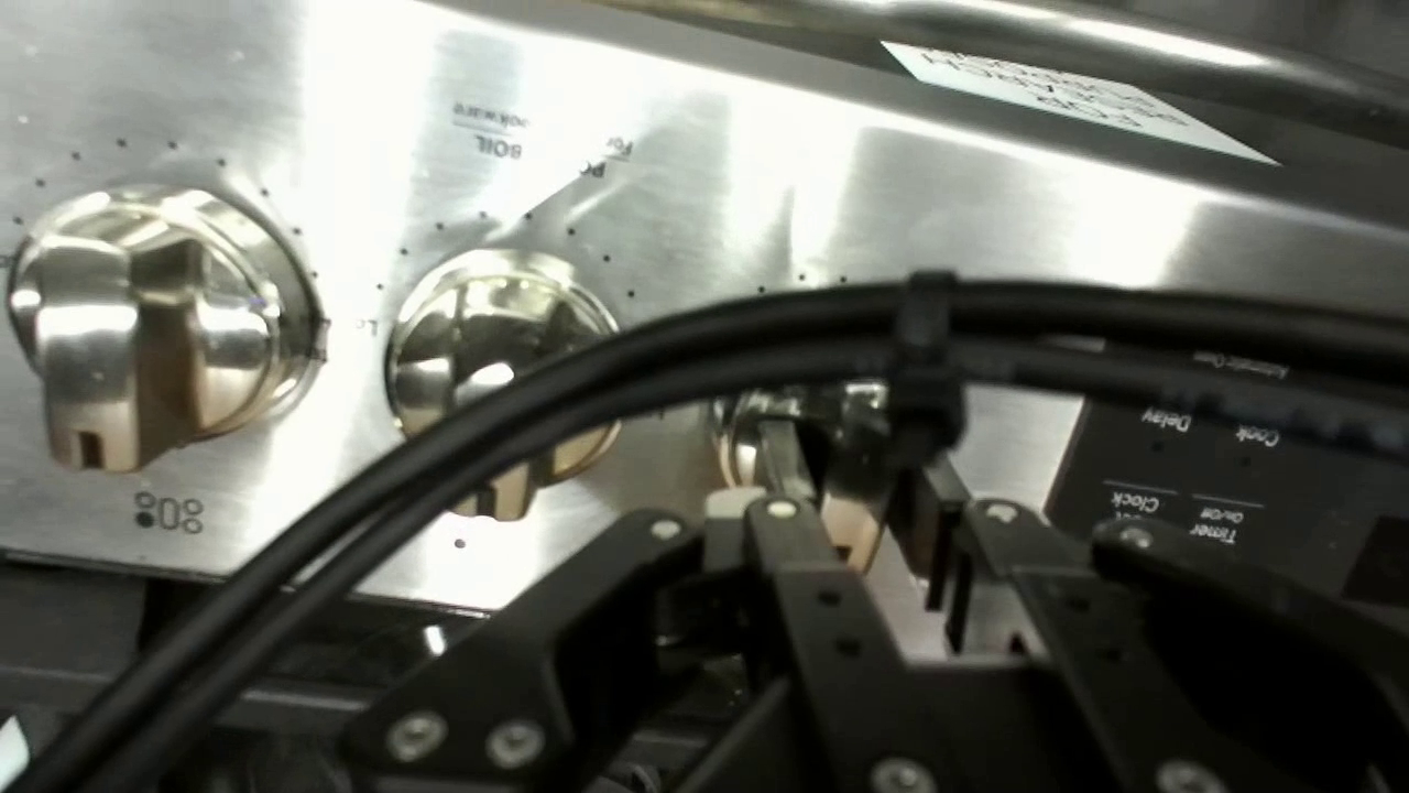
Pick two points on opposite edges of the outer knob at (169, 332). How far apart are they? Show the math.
Real span ≈ 5.0 cm
Edge pixels: (116, 186), (208, 440)
Span in pixels = √((208 - 116)² + (440 - 186)²) = 270 px
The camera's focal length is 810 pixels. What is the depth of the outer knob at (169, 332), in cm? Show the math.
Distance = focal length × real span / span in pixels = 810 × 5.0 / 270 = 15.0 cm
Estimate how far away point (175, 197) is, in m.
0.154
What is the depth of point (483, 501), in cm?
15.1
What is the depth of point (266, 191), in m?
0.164
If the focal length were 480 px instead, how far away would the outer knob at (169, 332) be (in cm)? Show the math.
Distance = focal length × real span / span in pixels = 480 × 5.0 / 270 = 8.9 cm
